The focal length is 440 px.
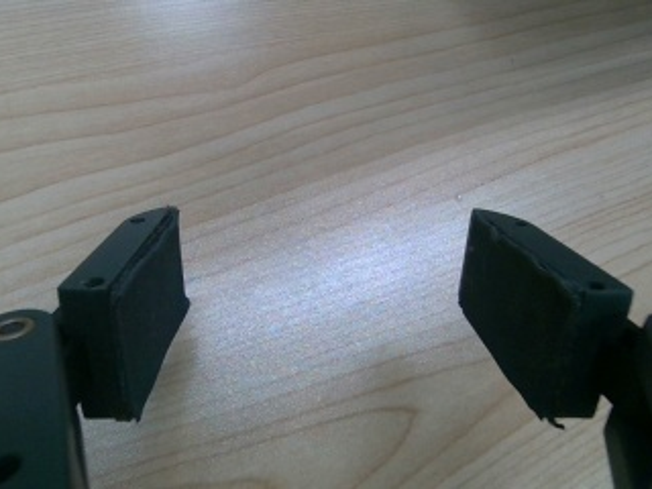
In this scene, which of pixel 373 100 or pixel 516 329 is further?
pixel 373 100

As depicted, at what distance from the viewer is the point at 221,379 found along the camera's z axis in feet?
0.364

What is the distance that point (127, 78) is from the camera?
15.1 cm

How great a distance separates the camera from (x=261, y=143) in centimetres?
14.8

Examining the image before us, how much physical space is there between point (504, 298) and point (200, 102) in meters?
0.117

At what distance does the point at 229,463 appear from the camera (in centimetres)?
10.2

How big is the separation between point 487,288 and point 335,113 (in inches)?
3.63

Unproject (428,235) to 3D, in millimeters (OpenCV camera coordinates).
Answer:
(32, -3, 144)

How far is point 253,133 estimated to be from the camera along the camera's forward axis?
0.150 metres

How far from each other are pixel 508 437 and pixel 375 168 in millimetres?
89

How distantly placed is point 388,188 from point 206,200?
0.060 m

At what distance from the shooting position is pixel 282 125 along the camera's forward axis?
0.154 m

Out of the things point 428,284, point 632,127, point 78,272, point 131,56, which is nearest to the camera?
point 78,272

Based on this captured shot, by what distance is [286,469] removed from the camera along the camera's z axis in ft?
0.342

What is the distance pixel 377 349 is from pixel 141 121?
0.105 metres

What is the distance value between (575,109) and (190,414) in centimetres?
18.5

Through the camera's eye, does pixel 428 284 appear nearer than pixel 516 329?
No

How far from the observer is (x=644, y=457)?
0.064 m

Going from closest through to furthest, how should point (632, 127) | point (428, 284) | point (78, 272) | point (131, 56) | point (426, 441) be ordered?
point (78, 272) → point (426, 441) → point (428, 284) → point (131, 56) → point (632, 127)

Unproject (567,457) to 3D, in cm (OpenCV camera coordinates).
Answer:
(6.2, 5.5, 11.9)

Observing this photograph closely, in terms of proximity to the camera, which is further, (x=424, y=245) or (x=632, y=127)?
(x=632, y=127)

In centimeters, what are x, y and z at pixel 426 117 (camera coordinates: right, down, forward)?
(3.8, -4.8, 16.9)

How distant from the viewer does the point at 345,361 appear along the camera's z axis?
0.392 feet
